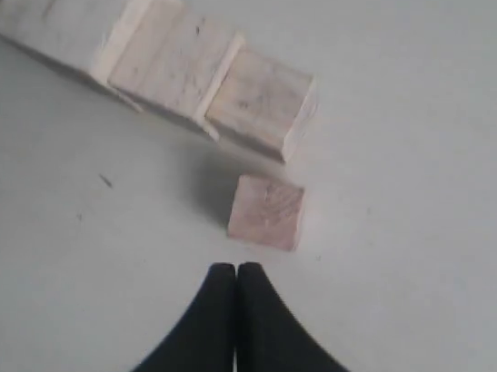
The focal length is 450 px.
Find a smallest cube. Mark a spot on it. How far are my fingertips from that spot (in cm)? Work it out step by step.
Where the fingertips would meet: pixel (239, 297), depth ≈ 12.0 cm
Smallest cube: pixel (266, 211), depth ≈ 25.0 cm
Forward = object depth − fingertip depth = 25.0 − 12.0 = 13.0 cm
Right of the fingertips ≈ 1.7 cm
Down from the fingertips ≈ -1.1 cm
Straight-line distance = √(forward² + right² + down²) = √(13.0² + 1.7² + (-1.1)²) = 13.2 cm
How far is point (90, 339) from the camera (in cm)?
30.6
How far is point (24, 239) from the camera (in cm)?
32.8
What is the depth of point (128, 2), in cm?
25.5
